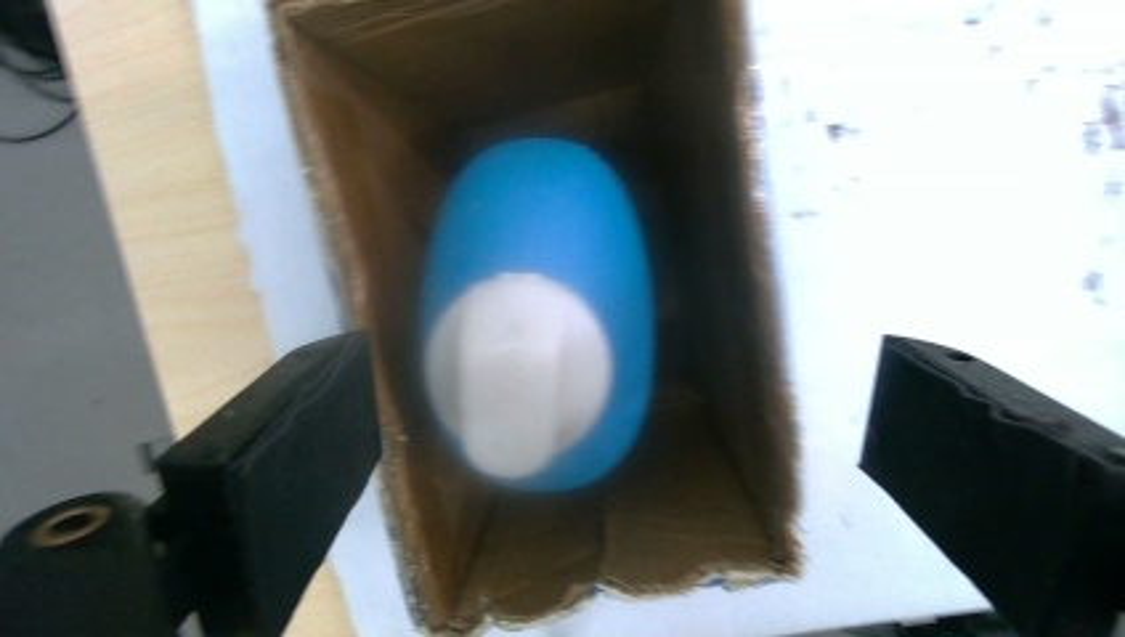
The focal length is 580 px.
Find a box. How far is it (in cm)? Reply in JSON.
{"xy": [428, 78], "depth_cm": 18.3}
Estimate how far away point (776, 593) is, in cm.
30.7
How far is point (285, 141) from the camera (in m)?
0.296
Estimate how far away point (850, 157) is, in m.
0.275
